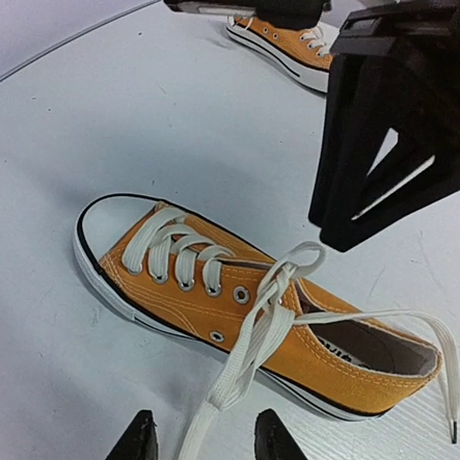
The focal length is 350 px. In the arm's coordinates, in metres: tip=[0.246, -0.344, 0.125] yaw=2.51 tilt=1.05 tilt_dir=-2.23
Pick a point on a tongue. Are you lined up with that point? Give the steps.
Tongue: at (304, 299)
Going straight down, the gripper lands at: (202, 441)
Error right in the image ≈ 0.051 m
Error up in the image ≈ 0.066 m
Image right, in the arm's axes = (cos(yaw), sin(yaw)) = (cos(2.51), sin(2.51)) = (-0.807, 0.590)
Image up, in the arm's axes = (-sin(yaw), cos(yaw)) = (-0.590, -0.807)
Move = error right × image right + error up × image up = 0.051 × (-0.807, 0.590) + 0.066 × (-0.590, -0.807) = (-0.080, -0.023) m
Goal = tip + move = (0.246, -0.344) + (-0.080, -0.023) = (0.166, -0.367) m
Length of the move = √((-0.080)² + (-0.023)²) = 0.083 m
Lined up (within 0.02 m)? 0.083 ≥ 0.02, so no
